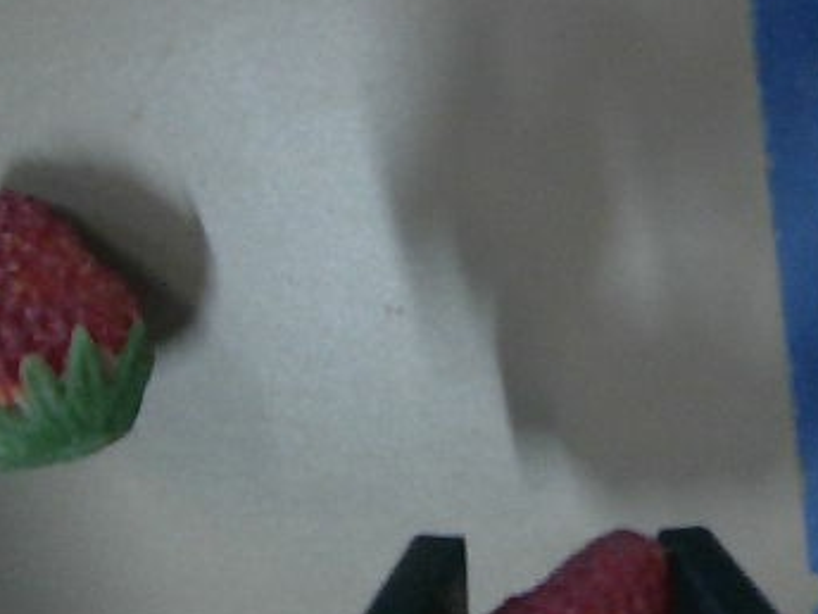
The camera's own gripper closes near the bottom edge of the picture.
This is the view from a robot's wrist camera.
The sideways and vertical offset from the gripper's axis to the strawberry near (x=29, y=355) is 7.1 cm left and 3.8 cm up.
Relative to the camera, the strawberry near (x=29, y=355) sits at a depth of 14.6 cm.
